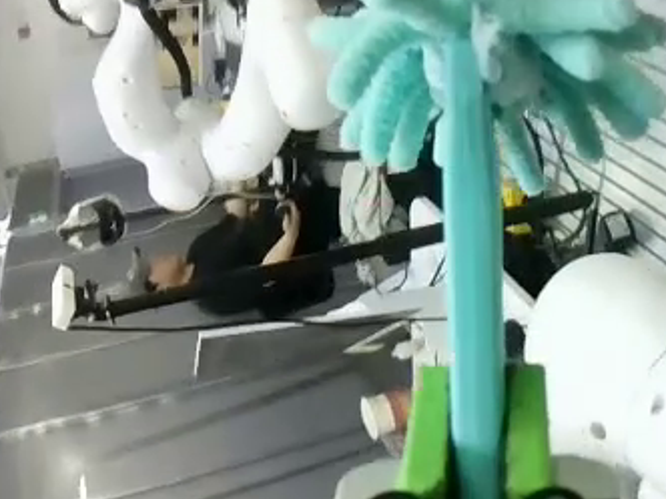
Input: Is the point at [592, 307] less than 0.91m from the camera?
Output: yes
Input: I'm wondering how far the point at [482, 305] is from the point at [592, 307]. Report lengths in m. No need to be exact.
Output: approx. 0.3m
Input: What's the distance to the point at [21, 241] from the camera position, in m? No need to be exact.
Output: approx. 5.2m
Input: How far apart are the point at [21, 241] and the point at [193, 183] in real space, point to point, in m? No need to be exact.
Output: approx. 4.5m
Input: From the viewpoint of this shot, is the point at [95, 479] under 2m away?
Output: no
